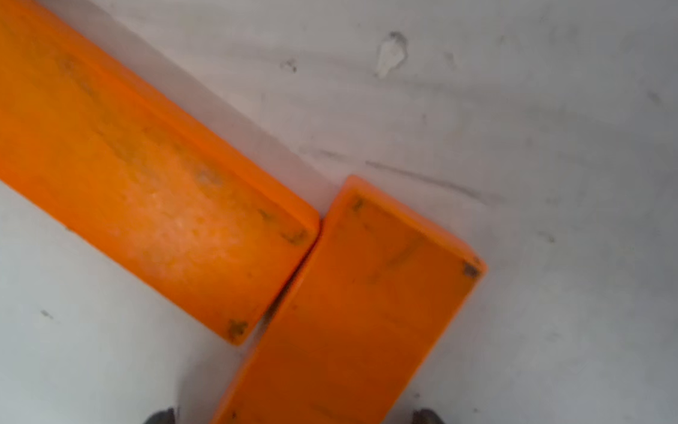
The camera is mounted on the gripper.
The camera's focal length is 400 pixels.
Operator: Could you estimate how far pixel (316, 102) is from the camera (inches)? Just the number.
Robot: 3.1
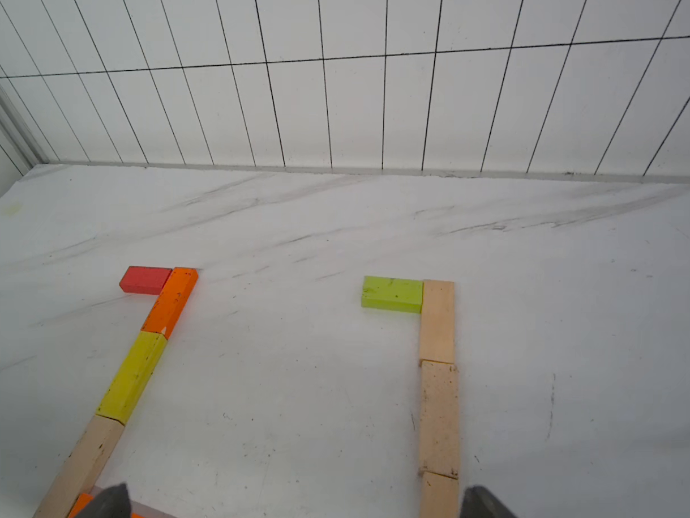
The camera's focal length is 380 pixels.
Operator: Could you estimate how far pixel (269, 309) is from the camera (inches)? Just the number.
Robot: 16.1
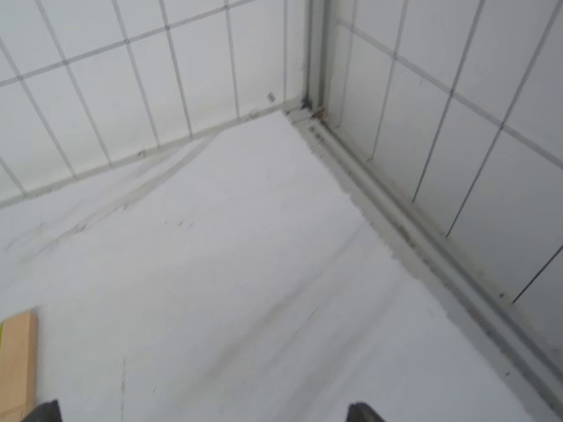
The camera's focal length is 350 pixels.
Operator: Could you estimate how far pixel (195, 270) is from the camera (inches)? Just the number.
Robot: 13.4
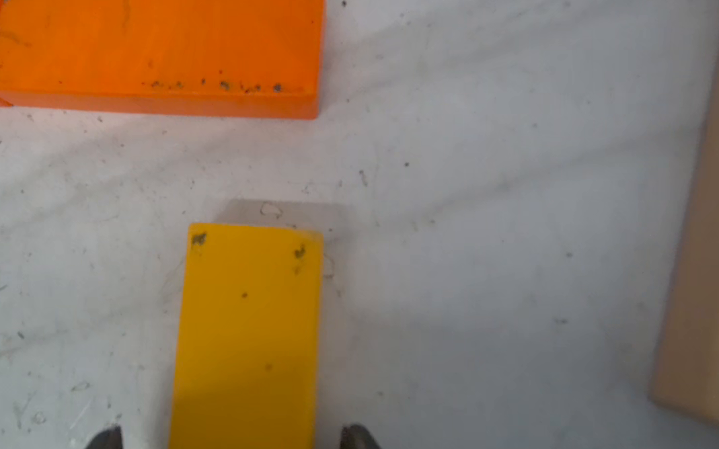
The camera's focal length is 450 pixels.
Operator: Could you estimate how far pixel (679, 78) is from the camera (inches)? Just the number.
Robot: 4.4
